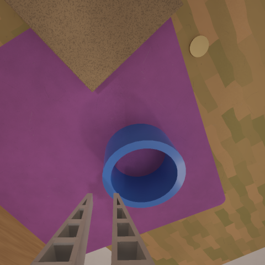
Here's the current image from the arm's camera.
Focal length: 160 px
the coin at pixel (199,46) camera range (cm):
17.6
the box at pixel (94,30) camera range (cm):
13.8
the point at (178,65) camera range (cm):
18.2
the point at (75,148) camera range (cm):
21.0
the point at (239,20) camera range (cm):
17.2
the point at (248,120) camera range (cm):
22.2
